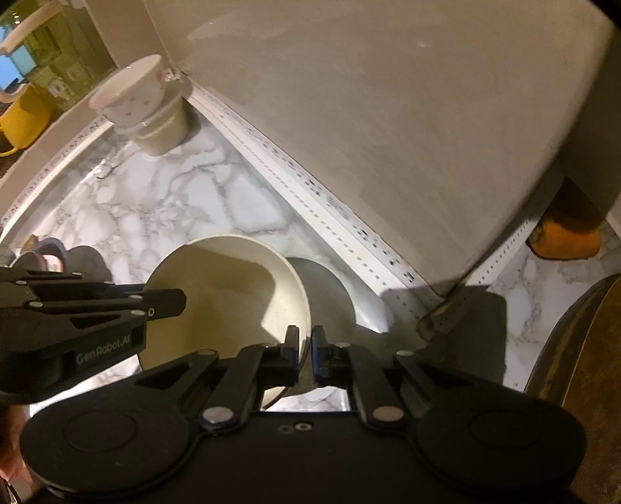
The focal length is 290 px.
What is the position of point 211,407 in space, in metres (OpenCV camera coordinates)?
(-0.021, 0.033, 0.057)

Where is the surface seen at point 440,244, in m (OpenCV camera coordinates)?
(0.063, -0.009, 0.124)

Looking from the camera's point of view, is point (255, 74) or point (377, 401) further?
point (255, 74)

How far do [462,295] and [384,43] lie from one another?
6.04 inches

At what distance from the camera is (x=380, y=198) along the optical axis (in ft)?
0.477

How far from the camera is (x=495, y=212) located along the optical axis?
81 mm

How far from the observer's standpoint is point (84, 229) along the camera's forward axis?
1.077 feet

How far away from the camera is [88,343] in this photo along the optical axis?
0.276 ft

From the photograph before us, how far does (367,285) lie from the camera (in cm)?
20.2

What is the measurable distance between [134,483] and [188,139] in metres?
0.422

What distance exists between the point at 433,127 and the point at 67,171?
52.0 centimetres

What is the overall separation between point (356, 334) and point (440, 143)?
171 mm

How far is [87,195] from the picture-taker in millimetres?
361

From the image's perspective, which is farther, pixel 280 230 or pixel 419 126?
pixel 280 230

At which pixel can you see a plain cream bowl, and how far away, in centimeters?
(229,295), 19.7 centimeters

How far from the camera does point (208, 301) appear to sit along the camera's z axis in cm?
19.4

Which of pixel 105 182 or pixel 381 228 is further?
pixel 105 182

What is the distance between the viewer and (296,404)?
20.7 cm
